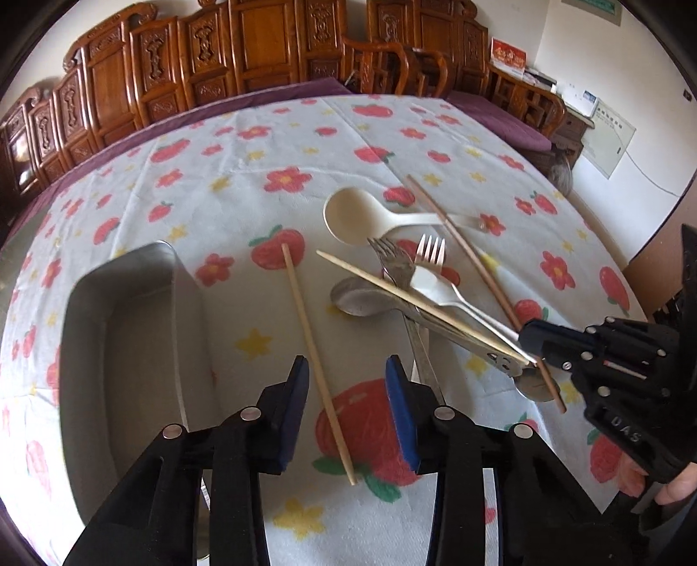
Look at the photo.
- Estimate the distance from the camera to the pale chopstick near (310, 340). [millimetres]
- about 184 mm
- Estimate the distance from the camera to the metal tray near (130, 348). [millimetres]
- about 166 mm
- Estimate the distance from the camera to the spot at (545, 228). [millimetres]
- about 276 mm
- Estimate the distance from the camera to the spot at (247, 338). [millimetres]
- about 184 mm
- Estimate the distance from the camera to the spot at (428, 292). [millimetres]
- about 193 mm
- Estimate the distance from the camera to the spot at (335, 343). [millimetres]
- about 186 mm
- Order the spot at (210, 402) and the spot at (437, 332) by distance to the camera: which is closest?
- the spot at (210, 402)
